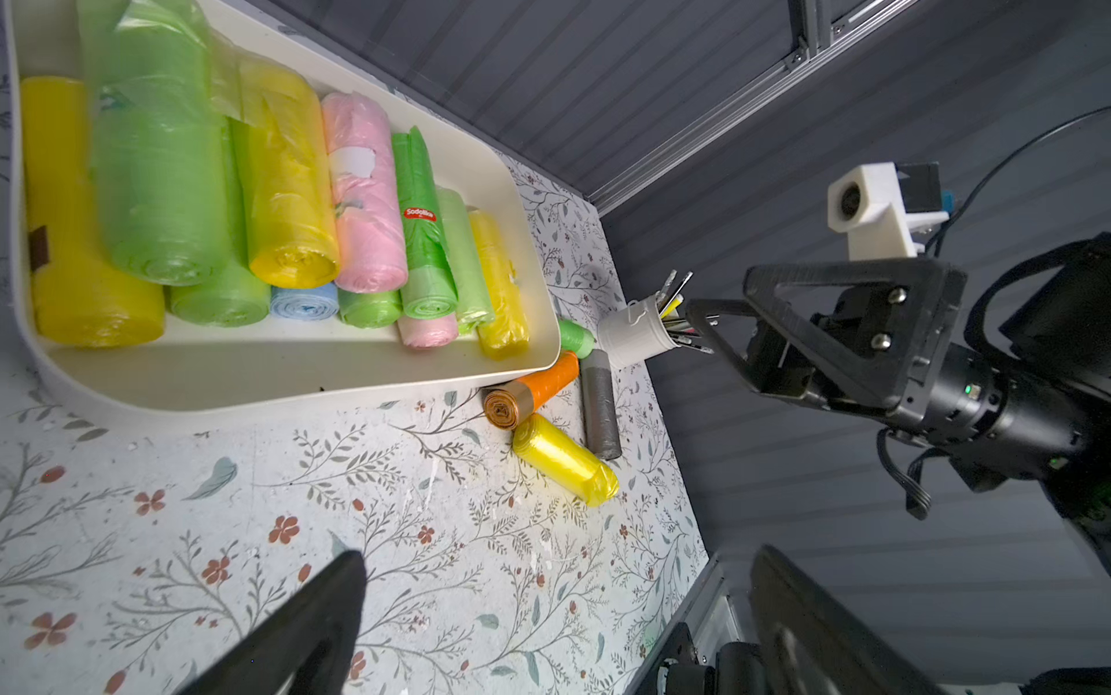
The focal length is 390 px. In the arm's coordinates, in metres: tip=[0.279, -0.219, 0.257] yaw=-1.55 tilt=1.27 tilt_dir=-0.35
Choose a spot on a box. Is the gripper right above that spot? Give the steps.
Box: at (288, 366)
Where the gripper would land: (239, 614)
Gap right in the picture: about -0.029 m, ignoring height (the point only appears right of the landing spot because of the viewpoint)
Gap up in the picture: about 0.140 m
Picture right, in the arm's axes = (cos(yaw), sin(yaw)) = (cos(-1.55), sin(-1.55)) = (0.021, -1.000)
Picture up, in the arm's axes = (-sin(yaw), cos(yaw)) = (1.000, 0.021)
Move = gap right * picture right + gap up * picture up = -0.029 * (0.021, -1.000) + 0.140 * (1.000, 0.021) = (0.139, 0.032) m
Goal = tip + move = (0.279, -0.219) + (0.139, 0.032) = (0.418, -0.187) m
Distance to move = sqrt(0.139^2 + 0.032^2) = 0.143 m
Lined up (within 0.02 m)? 0.143 >= 0.02, so no
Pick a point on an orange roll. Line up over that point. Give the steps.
Orange roll: at (536, 391)
Where the gripper would land: (239, 614)
Gap right in the picture: about 0.186 m
Gap up in the picture: about 0.196 m
Picture right, in the arm's axes = (cos(yaw), sin(yaw)) = (cos(-1.55), sin(-1.55)) = (0.021, -1.000)
Picture up, in the arm's axes = (-sin(yaw), cos(yaw)) = (1.000, 0.021)
Move = gap right * picture right + gap up * picture up = 0.186 * (0.021, -1.000) + 0.196 * (1.000, 0.021) = (0.200, -0.182) m
Goal = tip + move = (0.279, -0.219) + (0.200, -0.182) = (0.479, -0.401) m
Distance to move = sqrt(0.200^2 + (-0.182)^2) = 0.270 m
Lined up before moving (within 0.02 m)? 0.270 >= 0.02, so no
